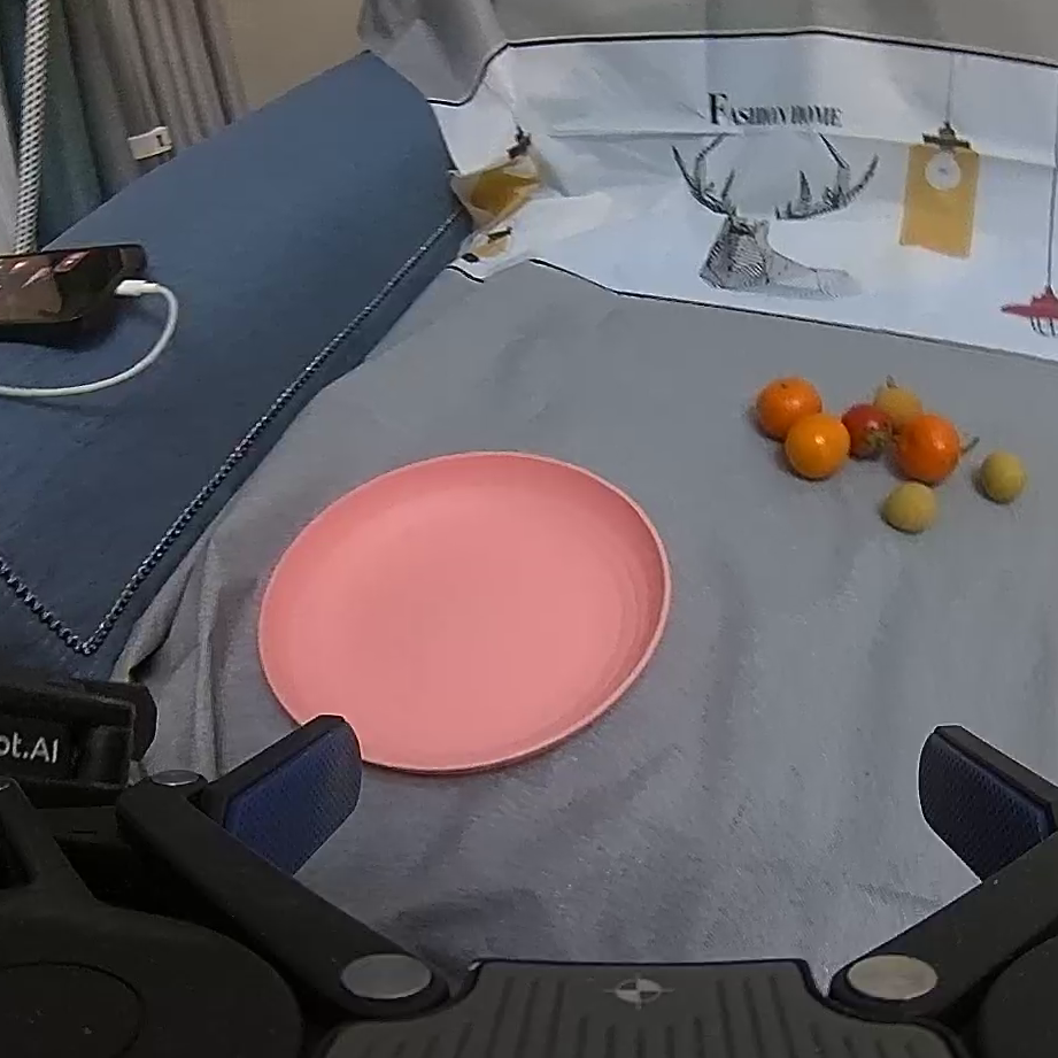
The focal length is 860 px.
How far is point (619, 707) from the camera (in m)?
0.382
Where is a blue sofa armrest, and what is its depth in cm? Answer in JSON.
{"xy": [20, 531], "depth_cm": 32.1}
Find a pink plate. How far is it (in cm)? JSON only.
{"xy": [473, 604], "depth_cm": 42.3}
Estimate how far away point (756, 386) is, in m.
0.558
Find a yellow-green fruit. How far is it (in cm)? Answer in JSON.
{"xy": [908, 510], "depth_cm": 45.1}
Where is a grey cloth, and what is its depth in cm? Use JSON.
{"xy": [735, 811], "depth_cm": 34.1}
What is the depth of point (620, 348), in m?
0.597
